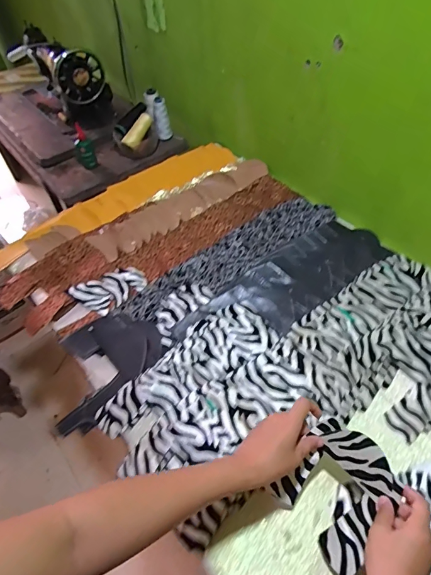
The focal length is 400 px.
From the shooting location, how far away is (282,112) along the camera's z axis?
0.846 metres

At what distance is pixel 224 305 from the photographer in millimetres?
705

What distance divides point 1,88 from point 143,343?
1.315 m

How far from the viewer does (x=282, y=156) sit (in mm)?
928

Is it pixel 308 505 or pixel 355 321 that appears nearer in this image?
pixel 308 505

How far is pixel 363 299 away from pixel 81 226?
643 mm

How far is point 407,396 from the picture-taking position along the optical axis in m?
0.599

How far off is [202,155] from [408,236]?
1.847 ft

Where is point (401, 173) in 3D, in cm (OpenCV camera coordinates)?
(34.9, -21.5, 73.1)

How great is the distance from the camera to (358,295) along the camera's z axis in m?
0.712

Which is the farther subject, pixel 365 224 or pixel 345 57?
pixel 365 224

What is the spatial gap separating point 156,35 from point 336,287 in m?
0.870

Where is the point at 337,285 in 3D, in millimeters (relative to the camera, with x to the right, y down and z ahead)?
(225, -3, 726)

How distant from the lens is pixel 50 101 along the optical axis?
126.5cm

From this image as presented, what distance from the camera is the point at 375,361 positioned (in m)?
0.629

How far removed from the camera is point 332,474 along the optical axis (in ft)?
1.790

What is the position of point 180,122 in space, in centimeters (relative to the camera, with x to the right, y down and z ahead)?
(-10.9, -51.0, 120.4)

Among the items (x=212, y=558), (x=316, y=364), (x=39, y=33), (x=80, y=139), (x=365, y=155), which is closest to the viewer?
(x=212, y=558)

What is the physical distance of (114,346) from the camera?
2.286 feet

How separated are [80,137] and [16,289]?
454 millimetres

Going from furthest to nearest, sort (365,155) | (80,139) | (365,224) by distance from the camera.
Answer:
1. (80,139)
2. (365,224)
3. (365,155)

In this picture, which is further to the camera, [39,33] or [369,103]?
[39,33]

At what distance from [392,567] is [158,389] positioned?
36.5 centimetres
